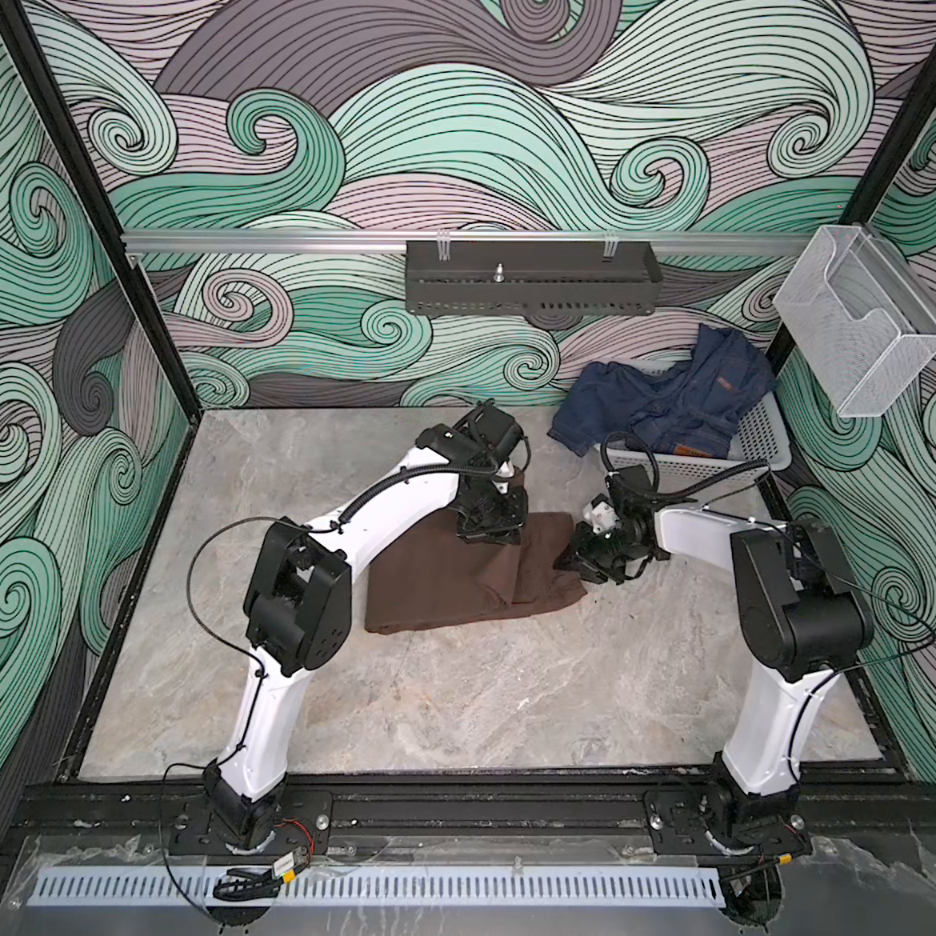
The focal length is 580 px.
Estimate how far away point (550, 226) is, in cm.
98.4
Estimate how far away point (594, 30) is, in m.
0.774
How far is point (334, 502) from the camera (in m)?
1.098
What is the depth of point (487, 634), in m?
0.927
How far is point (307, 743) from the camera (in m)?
0.819
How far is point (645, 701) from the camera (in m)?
0.858
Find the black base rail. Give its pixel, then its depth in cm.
(65, 811), 76.2 cm
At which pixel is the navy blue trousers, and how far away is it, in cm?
(726, 370), 114.2 cm
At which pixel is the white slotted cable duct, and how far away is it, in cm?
(672, 886), 71.5 cm
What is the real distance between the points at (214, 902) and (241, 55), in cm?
108.8
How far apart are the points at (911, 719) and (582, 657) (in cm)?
47.6
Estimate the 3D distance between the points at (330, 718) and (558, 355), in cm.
80.0
